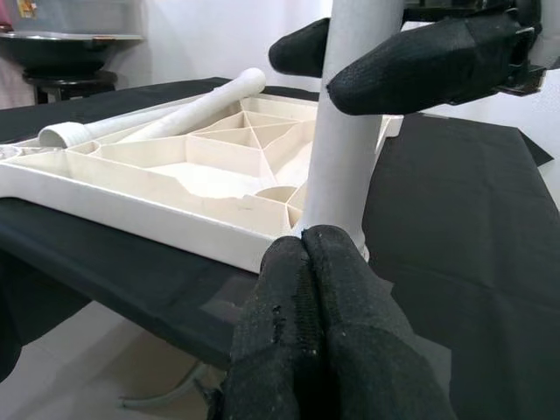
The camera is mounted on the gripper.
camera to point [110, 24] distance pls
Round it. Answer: I'd say 91 cm.
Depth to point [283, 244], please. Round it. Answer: 9 cm or so.
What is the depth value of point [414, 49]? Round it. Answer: Roughly 11 cm.
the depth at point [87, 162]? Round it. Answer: 29 cm.
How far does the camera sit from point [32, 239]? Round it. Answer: Close to 27 cm.
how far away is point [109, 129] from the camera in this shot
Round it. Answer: Around 36 cm.
